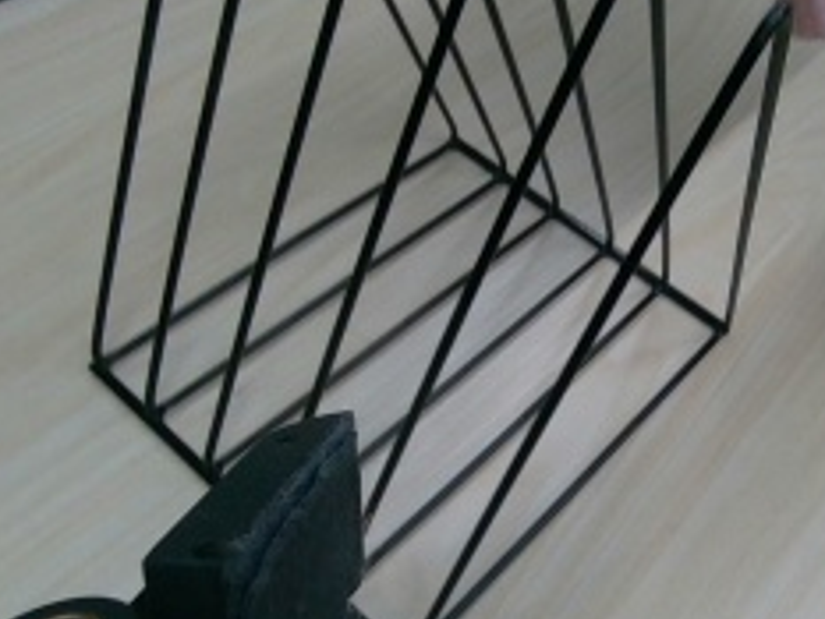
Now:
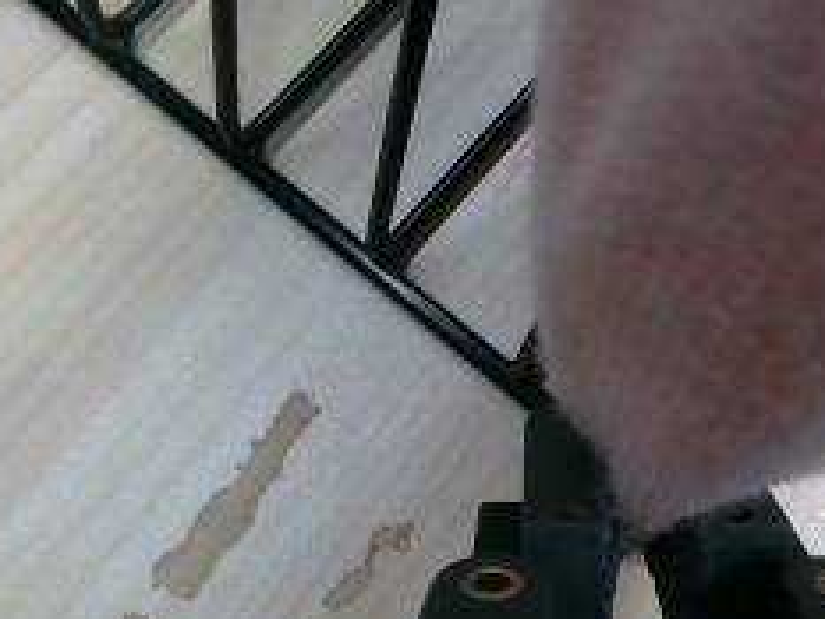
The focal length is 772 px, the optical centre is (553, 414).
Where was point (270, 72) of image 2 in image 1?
[232, 434]
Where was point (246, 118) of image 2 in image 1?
[214, 455]
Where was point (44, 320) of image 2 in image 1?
[82, 550]
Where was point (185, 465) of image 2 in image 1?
out of view
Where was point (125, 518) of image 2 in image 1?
out of view
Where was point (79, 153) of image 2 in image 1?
[121, 467]
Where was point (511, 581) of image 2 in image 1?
on the gripper
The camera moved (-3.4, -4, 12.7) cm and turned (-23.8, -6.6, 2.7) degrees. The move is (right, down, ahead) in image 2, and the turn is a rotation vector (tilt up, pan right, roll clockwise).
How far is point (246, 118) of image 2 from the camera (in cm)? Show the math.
Same point in image 1: (214, 455)
Lens distortion: small
Without the rotation = (214, 455) rotated by (23.8, 6.6, -2.7) degrees = (294, 142)
Shift in x = 294 - 246 = 48 px
Pixels from centre = 294 - 553 = -259 px
Depth = (focal length × move right - pixels from centre × move ahead) / shift = (772 × (-3.4) - (-259) × 12.7) / 48 = (-2624.8 - (-3289.3)) / 48 = 664.5 / 48 = 13.8 cm
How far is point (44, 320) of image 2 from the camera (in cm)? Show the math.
Same point in image 1: (82, 550)
Lens distortion: small
Without the rotation = (82, 550) rotated by (23.8, 6.6, -2.7) degrees = (193, 245)
Shift in x = 193 - 44 = 149 px
Pixels from centre = 193 - 553 = -360 px
Depth = (focal length × move right - pixels from centre × move ahead) / shift = (772 × (-3.4) - (-360) × 12.7) / 149 = (-2624.8 - (-4572)) / 149 = 1947.2 / 149 = 13.1 cm
